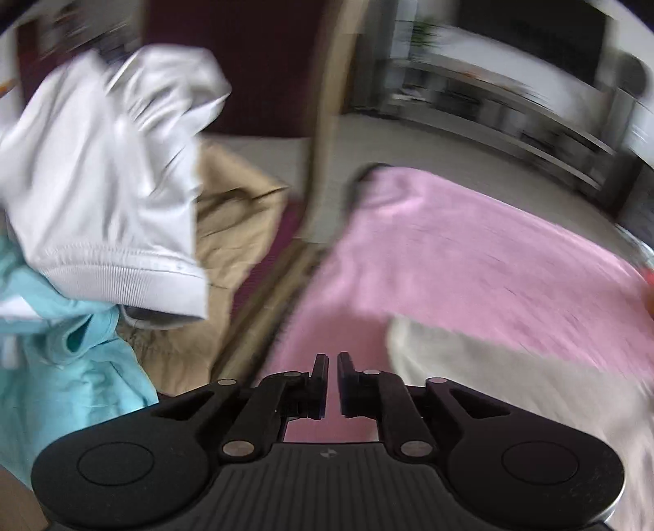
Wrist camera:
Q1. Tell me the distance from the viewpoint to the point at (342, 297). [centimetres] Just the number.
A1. 27.4

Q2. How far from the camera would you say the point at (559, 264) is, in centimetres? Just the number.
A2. 34.7

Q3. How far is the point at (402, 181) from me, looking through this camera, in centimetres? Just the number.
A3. 43.5

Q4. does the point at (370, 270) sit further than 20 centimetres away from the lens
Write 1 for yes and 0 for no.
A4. 1

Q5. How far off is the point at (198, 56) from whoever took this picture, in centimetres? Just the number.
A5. 16.6

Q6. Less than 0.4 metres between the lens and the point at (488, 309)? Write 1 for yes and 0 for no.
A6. 1

